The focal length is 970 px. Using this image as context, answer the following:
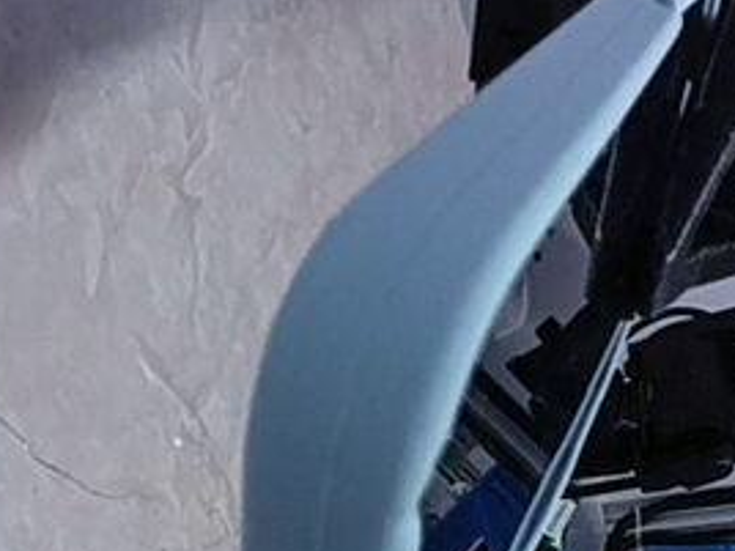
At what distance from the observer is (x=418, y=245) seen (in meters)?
0.059

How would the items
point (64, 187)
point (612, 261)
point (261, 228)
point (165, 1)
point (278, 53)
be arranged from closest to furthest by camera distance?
point (612, 261)
point (64, 187)
point (165, 1)
point (261, 228)
point (278, 53)

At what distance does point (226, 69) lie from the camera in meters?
0.298

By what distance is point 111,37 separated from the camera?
240mm

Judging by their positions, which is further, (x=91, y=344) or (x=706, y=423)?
(x=706, y=423)

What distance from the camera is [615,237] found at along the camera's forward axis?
0.497ft

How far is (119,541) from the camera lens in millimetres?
216

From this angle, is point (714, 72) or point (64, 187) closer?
point (714, 72)

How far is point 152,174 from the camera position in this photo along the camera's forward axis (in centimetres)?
25.2

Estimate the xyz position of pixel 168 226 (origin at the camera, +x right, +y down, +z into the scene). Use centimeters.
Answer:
(-5.3, -1.3, 25.6)

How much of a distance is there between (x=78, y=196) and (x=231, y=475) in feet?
0.308

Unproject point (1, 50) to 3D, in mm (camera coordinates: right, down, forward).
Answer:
(-81, -49, 199)

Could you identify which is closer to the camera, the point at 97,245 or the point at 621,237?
the point at 621,237

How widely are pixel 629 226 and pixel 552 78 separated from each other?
73 mm

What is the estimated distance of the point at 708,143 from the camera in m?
0.158

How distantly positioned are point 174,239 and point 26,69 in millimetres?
67

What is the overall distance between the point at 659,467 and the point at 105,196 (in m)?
0.378

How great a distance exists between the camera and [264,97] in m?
0.323

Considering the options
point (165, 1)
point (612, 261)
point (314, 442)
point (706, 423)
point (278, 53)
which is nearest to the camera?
point (314, 442)

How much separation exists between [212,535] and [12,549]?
3.12 inches

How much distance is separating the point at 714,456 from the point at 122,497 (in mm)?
365

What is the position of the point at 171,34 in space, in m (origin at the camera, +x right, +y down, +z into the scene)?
(-0.056, -0.069, 0.269)

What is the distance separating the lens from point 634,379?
1.737 feet
